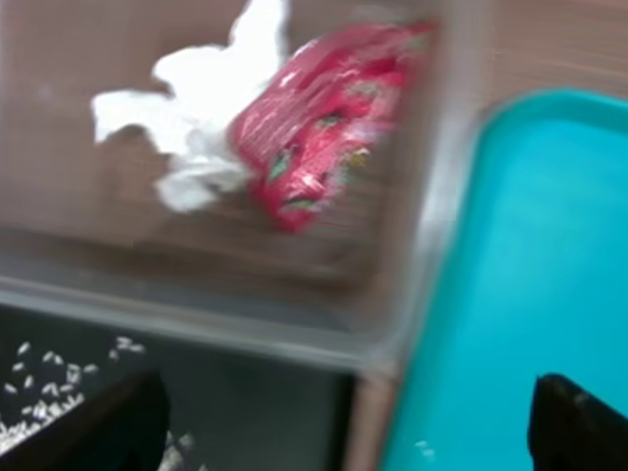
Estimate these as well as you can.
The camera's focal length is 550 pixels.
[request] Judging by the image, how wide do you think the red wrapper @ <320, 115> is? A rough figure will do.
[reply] 0.05m
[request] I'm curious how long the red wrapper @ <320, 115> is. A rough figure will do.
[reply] 0.11m
